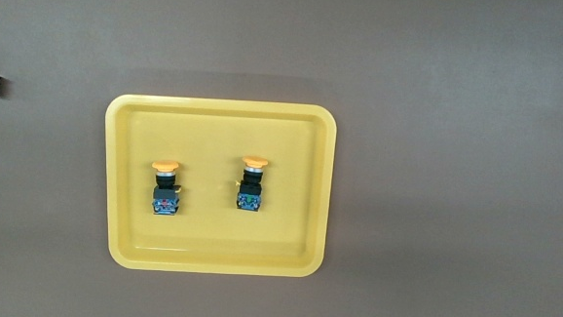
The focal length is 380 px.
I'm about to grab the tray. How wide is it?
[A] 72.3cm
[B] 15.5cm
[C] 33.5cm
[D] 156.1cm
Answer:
C
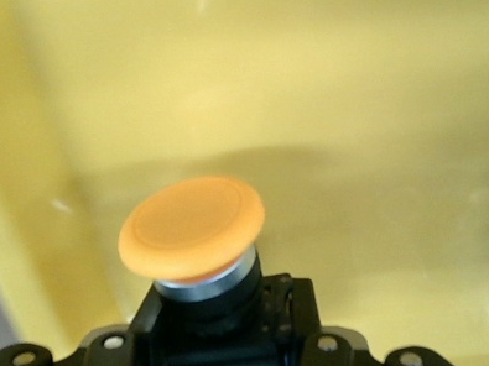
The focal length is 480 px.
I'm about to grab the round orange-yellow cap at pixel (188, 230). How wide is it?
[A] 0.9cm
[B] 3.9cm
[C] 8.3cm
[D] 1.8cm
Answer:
B
